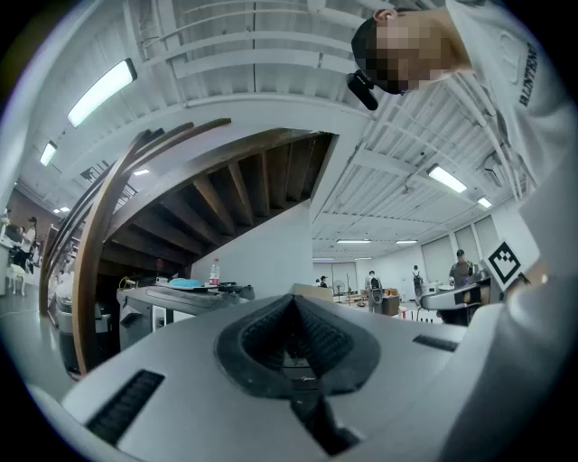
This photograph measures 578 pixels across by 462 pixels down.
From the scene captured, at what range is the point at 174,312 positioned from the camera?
0.437 m

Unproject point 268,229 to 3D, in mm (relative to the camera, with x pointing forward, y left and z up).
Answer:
(2021, 319, -1)

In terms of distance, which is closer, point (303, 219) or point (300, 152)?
point (300, 152)

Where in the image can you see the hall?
(372,287)

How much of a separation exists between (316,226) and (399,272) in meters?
4.554

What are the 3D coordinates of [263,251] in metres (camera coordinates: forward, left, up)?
(1.911, 0.381, -0.311)

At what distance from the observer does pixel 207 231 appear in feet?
4.690

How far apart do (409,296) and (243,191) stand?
649.2cm

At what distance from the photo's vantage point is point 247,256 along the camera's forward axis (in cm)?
184.3

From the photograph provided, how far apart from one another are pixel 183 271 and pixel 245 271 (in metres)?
0.914

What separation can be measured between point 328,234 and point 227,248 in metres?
3.147

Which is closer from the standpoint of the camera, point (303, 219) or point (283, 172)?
point (283, 172)

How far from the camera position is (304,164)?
1445 millimetres

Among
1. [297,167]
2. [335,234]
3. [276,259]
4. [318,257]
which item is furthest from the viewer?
[318,257]

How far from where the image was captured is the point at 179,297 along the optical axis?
503 millimetres

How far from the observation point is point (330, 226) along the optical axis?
360.6 cm

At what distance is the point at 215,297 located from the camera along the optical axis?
619 mm

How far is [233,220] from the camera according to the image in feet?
5.706
